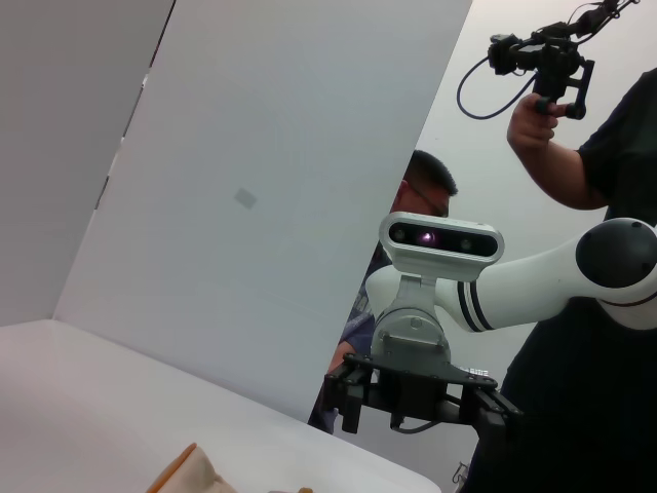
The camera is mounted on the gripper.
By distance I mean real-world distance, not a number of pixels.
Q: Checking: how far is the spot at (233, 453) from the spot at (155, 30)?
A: About 24.2 inches
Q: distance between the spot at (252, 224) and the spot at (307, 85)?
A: About 8.9 inches
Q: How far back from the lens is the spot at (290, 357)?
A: About 36.3 inches
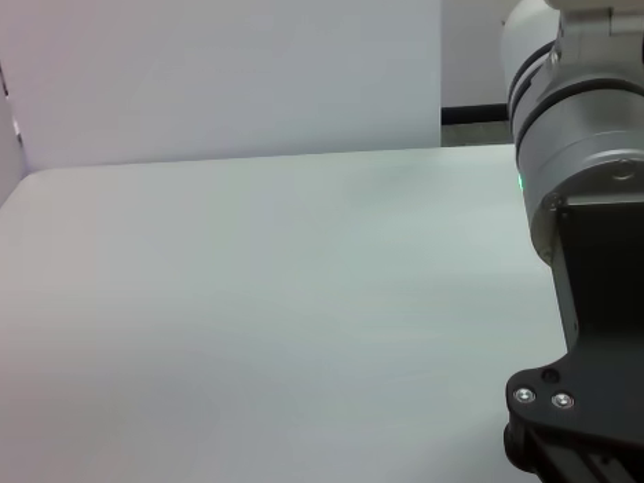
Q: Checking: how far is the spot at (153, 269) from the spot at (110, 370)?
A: About 4.9 inches
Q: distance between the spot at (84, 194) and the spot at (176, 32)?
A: About 6.7 inches
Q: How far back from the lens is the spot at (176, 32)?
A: About 30.7 inches
